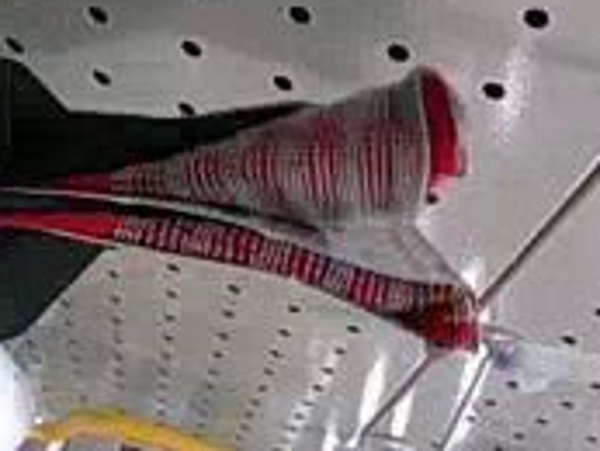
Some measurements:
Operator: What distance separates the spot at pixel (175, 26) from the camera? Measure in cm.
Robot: 22.6 cm or so.
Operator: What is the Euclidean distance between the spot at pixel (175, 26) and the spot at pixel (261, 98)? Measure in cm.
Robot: It's about 3.4 cm.
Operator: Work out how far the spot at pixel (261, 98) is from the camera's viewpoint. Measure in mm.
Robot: It's roughly 240 mm from the lens.
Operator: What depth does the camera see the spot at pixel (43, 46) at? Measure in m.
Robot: I'd say 0.252 m.
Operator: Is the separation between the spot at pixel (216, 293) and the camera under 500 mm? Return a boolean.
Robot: true
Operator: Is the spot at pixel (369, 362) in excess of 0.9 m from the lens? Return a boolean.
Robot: false
